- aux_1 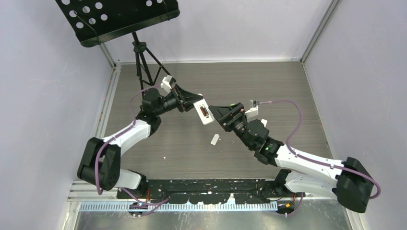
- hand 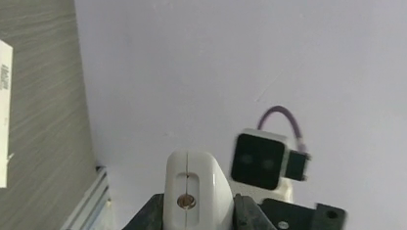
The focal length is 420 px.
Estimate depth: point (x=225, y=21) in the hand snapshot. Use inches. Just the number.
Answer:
29.1
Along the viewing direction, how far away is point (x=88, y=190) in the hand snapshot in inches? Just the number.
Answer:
29.6
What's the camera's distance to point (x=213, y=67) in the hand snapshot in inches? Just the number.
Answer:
30.0
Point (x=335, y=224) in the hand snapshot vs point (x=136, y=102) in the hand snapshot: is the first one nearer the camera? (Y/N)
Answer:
Y
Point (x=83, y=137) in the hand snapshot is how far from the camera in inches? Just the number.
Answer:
29.2
